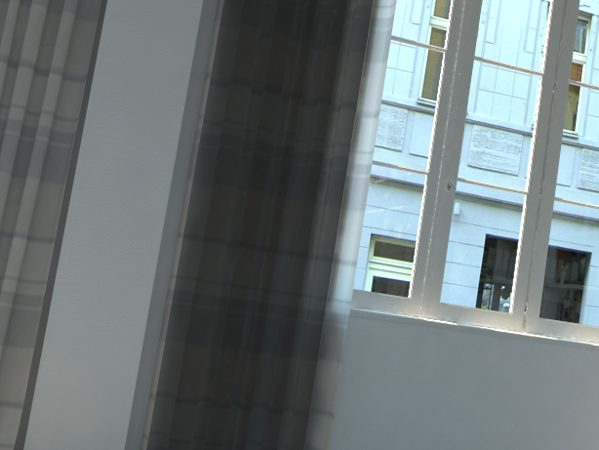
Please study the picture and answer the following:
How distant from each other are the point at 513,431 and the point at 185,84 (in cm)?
219

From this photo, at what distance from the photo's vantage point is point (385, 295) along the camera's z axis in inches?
158

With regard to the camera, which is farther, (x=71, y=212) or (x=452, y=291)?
(x=452, y=291)

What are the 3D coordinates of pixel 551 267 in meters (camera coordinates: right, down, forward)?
(1.25, 0.21, 4.23)

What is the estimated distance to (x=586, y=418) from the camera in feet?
13.5

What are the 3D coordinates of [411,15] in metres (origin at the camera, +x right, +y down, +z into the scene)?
(0.53, -1.00, 4.09)

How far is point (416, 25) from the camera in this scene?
4.10 meters

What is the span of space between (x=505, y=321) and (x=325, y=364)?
96 cm

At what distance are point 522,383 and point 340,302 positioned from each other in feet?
3.25

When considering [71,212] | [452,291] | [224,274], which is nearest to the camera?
[71,212]

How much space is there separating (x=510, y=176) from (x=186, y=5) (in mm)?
1744

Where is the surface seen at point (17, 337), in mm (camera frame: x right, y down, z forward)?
(-1098, 436, 3468)

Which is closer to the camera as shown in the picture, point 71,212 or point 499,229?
point 71,212

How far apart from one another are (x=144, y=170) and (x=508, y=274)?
182cm

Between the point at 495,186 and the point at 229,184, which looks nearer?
the point at 229,184

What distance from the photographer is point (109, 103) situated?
3.53m

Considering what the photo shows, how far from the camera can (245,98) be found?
3645mm

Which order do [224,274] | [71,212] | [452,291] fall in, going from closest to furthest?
[71,212], [224,274], [452,291]

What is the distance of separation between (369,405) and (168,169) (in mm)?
1370

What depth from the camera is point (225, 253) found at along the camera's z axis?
3729mm

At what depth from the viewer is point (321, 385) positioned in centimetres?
381

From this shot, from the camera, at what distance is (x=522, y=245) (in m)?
4.19

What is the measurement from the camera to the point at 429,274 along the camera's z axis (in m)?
4.05
